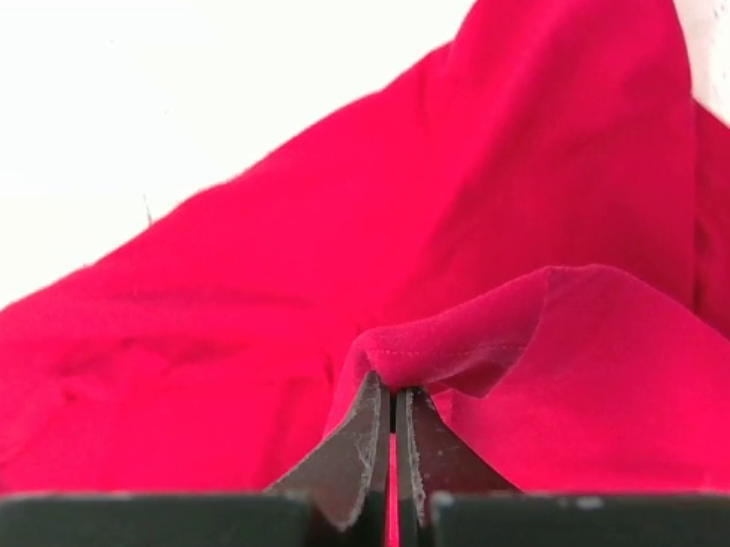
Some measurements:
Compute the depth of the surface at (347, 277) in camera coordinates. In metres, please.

0.299 metres

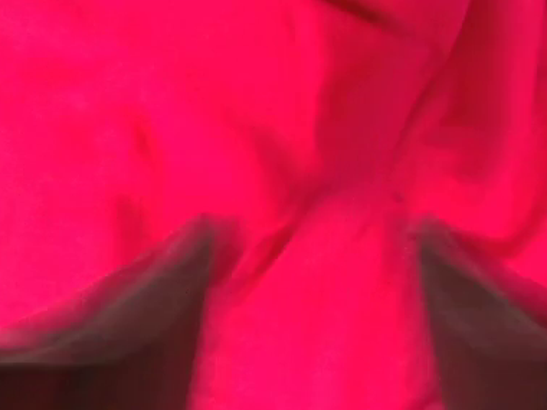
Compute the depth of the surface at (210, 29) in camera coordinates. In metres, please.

0.206 metres

